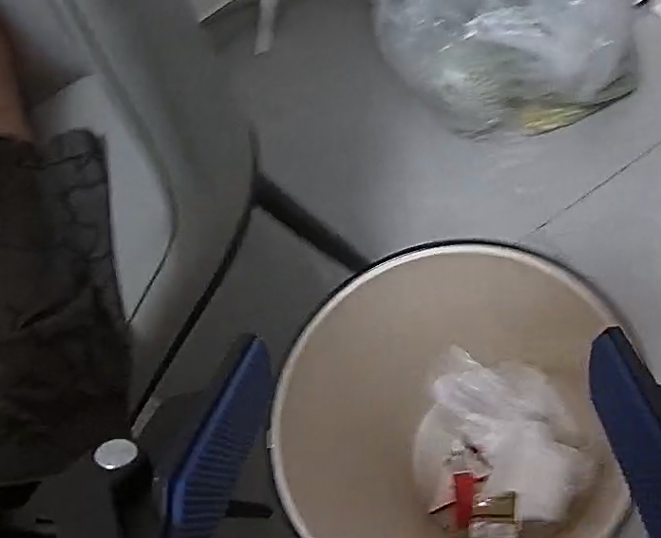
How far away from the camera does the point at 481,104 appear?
0.809 meters

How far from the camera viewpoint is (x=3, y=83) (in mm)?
566

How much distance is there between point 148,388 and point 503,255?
0.306 metres

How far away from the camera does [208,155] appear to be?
438 millimetres

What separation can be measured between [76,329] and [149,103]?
0.552 ft

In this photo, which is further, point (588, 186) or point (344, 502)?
point (588, 186)

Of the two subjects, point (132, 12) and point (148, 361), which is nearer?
point (132, 12)

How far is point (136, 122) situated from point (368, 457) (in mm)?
320

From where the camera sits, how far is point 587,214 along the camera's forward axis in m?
0.761

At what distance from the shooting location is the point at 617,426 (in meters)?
0.096

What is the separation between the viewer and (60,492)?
77 mm

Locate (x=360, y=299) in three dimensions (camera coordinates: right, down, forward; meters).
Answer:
(0.020, 0.021, 0.401)

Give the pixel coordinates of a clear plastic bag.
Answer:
(504, 47)

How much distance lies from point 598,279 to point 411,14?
0.441 m

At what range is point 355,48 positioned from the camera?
3.486ft

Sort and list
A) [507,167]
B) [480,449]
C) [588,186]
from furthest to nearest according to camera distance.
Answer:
[507,167] > [588,186] > [480,449]

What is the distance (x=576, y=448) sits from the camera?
1.546 feet

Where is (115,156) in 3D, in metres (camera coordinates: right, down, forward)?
(-0.207, -0.100, 0.523)
